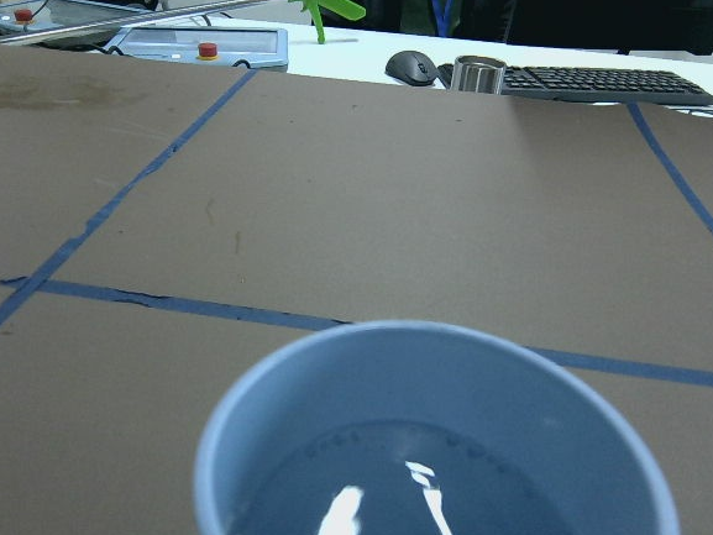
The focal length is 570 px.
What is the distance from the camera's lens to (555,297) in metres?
0.32

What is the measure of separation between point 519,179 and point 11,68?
20.54 inches

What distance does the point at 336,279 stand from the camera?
319mm

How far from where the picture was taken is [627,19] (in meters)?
0.65

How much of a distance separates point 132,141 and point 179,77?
6.68 inches

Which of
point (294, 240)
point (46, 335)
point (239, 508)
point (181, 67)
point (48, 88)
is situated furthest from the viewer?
point (181, 67)

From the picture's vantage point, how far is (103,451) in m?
0.22

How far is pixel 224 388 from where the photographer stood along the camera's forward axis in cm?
24.9

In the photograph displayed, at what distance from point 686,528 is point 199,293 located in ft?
0.78

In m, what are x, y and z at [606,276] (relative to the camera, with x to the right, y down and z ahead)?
(0.148, 0.005, 0.341)

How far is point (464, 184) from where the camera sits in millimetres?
428

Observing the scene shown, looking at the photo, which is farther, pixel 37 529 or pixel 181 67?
pixel 181 67

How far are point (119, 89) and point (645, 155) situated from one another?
19.25 inches

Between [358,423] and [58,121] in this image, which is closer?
[358,423]

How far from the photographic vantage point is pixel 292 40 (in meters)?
1.12

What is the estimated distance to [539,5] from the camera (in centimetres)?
62.1

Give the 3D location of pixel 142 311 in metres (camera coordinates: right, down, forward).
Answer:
(-0.108, 0.022, 0.286)

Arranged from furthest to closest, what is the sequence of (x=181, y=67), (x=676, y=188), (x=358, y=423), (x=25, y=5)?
(x=25, y=5) → (x=181, y=67) → (x=676, y=188) → (x=358, y=423)

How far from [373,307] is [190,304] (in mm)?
95

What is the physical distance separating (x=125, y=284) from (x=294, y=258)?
0.306 ft

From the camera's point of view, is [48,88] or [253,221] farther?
[48,88]

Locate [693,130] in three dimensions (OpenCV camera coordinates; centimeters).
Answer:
(32.7, -13.3, 55.7)

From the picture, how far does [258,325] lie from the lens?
0.28 metres
